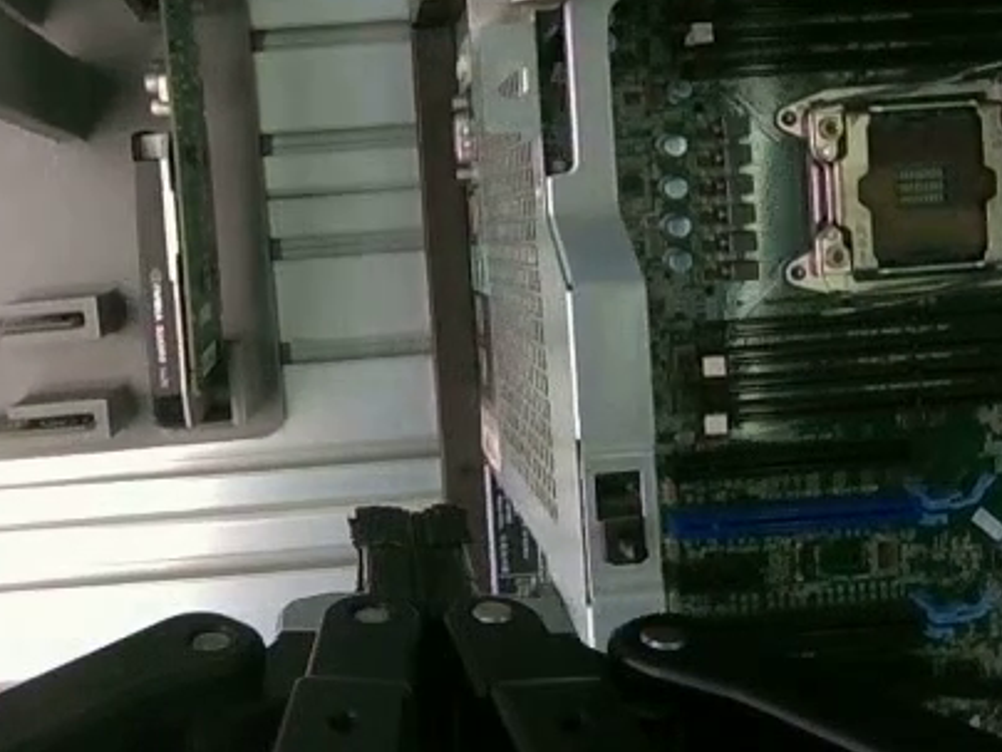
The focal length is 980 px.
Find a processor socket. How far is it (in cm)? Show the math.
Pixel: (921, 172)
Opposite edges: (912, 87), (925, 288)
Span in the image = sqrt((925 - 912)^2 + (288 - 87)^2) = 201 px
Real span: about 7.3 cm
Depth = focal length * real span / span in the image = 980 * 7.3 / 201 = 35.6 cm
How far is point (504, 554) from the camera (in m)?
0.356
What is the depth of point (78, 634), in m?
0.373
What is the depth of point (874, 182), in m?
0.353
